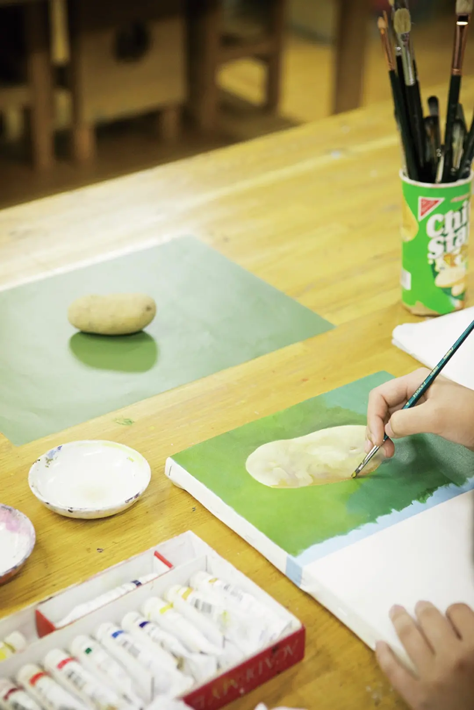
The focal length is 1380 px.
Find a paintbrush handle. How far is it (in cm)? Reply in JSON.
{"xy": [403, 127], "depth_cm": 132.6}
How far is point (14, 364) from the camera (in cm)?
133.3
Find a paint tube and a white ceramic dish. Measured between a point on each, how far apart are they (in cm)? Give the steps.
Paint tube: pixel (104, 599), depth ≈ 102.7 cm
White ceramic dish: pixel (89, 478), depth ≈ 116.8 cm
Gap across the image ≈ 8.2 cm
Depth gap = 116.8 - 102.7 = 14.1 cm
Straight-line distance = sqrt(gap across the image^2 + depth gap^2) = sqrt(8.2^2 + 14.1^2) = 16.3 cm
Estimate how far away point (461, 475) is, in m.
1.16
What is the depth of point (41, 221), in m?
1.63
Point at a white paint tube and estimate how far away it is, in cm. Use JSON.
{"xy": [222, 618], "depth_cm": 100.0}
